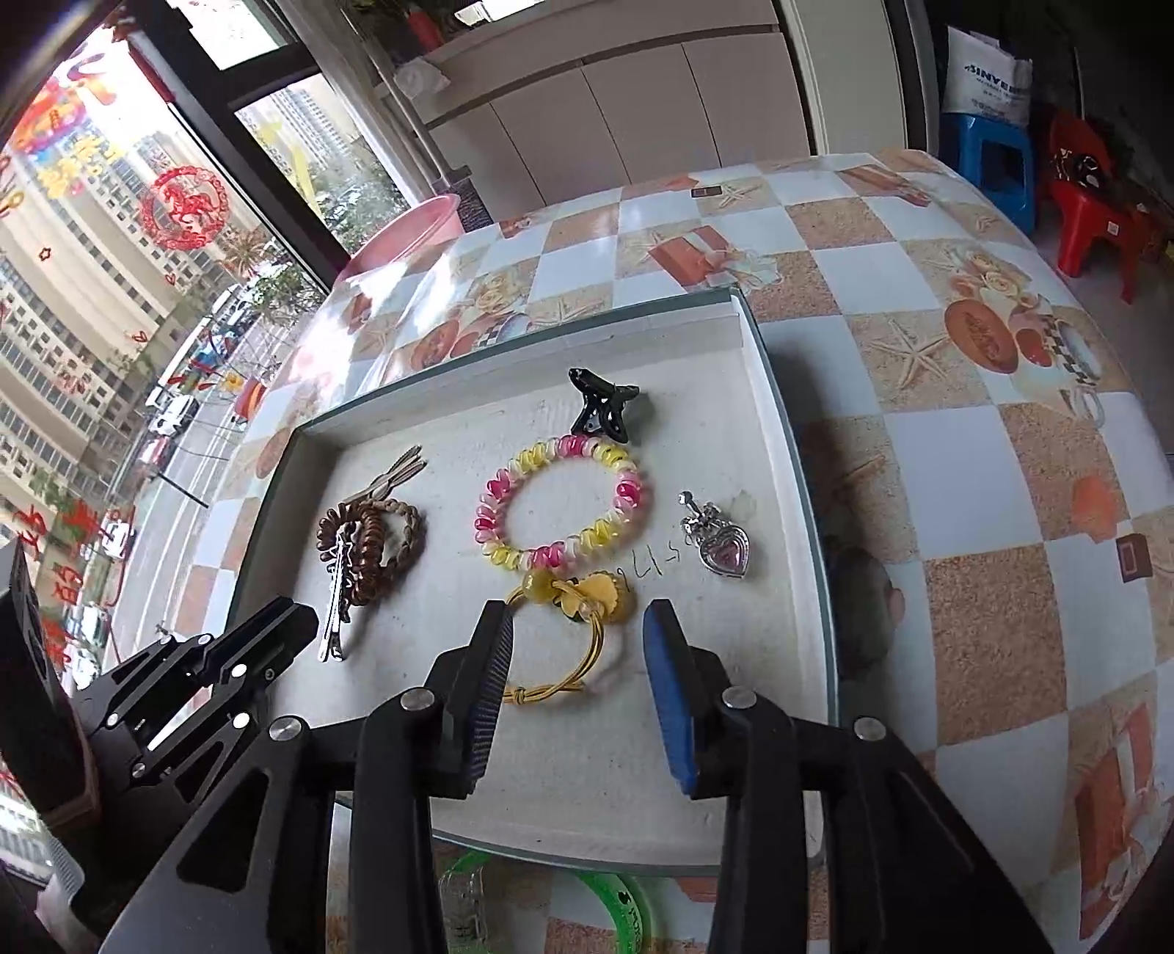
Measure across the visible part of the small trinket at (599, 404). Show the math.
Real span ~ 2.4 cm
Edges: (593, 435), (604, 380)
Span in pixels = sqrt((604 - 593)**2 + (435 - 380)**2) = 56 px
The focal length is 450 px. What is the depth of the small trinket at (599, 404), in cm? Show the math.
Depth = focal length * real span / span in pixels = 450 * 2.4 / 56 = 19.3 cm
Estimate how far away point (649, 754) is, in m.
0.129
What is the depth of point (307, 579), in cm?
23.6
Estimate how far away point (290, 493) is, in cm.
25.9
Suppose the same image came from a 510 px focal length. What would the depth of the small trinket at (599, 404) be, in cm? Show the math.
Depth = focal length * real span / span in pixels = 510 * 2.4 / 56 = 21.9 cm
